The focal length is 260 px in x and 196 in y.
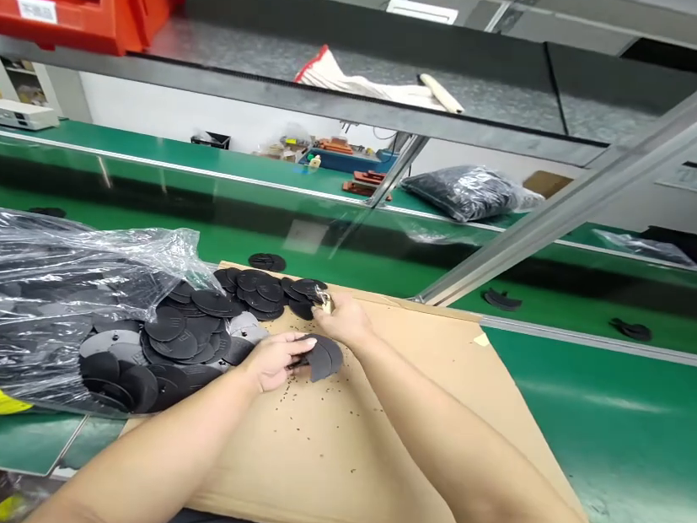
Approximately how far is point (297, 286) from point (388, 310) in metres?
0.19

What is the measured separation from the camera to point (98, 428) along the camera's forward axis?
20.6 centimetres

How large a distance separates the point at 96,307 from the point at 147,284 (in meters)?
0.07

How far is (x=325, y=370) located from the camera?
1.106ft

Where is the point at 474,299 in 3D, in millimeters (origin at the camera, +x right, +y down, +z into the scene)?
(283, 125, 780)

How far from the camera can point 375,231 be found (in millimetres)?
2201

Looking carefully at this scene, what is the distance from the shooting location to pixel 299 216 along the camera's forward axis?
1.70 meters

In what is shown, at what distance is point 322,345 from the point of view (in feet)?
1.21

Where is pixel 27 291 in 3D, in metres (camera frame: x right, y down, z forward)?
(-0.355, 0.043, 0.197)

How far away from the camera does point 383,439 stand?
14.20 inches

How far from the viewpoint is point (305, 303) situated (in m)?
0.51

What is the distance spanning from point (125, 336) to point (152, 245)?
161 mm

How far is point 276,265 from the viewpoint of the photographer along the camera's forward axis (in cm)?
58.6

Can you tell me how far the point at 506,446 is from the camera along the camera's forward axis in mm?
285

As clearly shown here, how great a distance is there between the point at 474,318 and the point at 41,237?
770 mm

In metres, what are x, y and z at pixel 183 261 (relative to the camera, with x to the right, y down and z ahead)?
(-0.217, -0.002, 0.310)

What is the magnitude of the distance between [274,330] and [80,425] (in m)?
0.30
